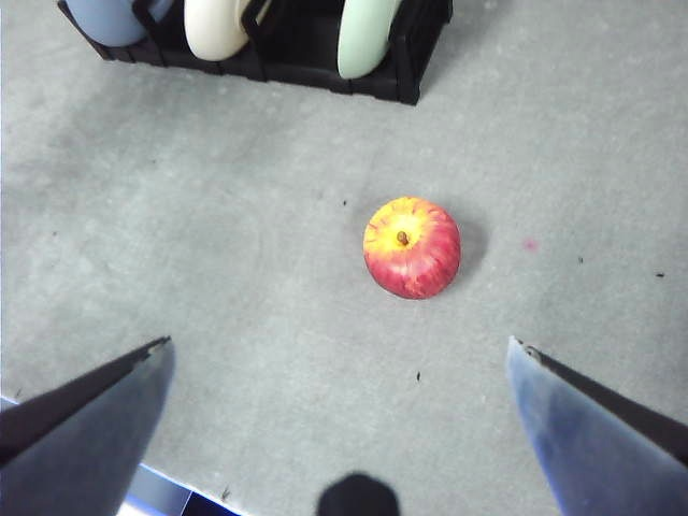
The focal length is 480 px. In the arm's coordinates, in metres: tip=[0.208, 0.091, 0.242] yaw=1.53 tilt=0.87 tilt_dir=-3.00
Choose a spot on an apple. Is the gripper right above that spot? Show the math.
Apple: at (412, 237)
Spot straight below the gripper: (420, 446)
Offset right in the image ≈ 0.007 m
Offset up in the image ≈ 0.129 m
Image right, in the arm's axes = (cos(yaw), sin(yaw)) = (cos(1.53), sin(1.53)) = (0.041, 0.999)
Image up, in the arm's axes = (-sin(yaw), cos(yaw)) = (-0.999, 0.041)
Move = offset right × image right + offset up × image up = 0.007 × (0.041, 0.999) + 0.129 × (-0.999, 0.041) = (-0.129, 0.012) m
New position = tip + move = (0.208, 0.091) + (-0.129, 0.012) = (0.079, 0.103) m
Distance to move = √((-0.129)² + 0.012²) = 0.130 m
Lined up (within 0.02 m)? 0.130 ≥ 0.02, so no
